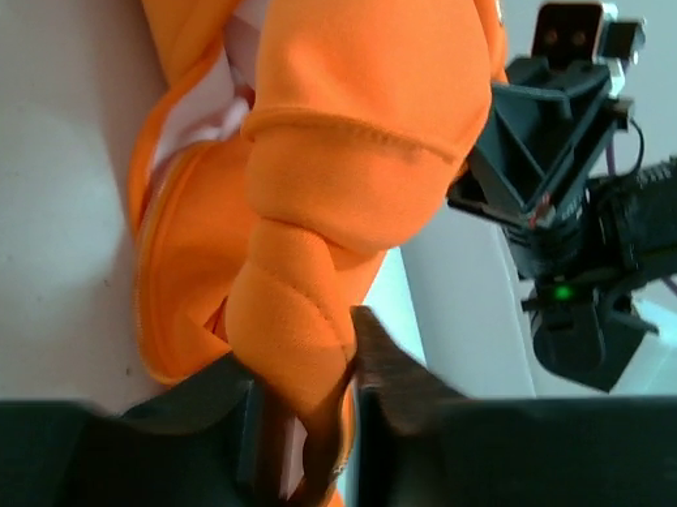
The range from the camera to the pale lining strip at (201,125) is 30.2 cm.
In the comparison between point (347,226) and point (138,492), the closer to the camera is point (138,492).
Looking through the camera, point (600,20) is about 30.4 cm away.
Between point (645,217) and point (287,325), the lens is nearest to point (287,325).
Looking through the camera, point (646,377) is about 35.1 cm away.
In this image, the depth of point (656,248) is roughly 32.1 cm.
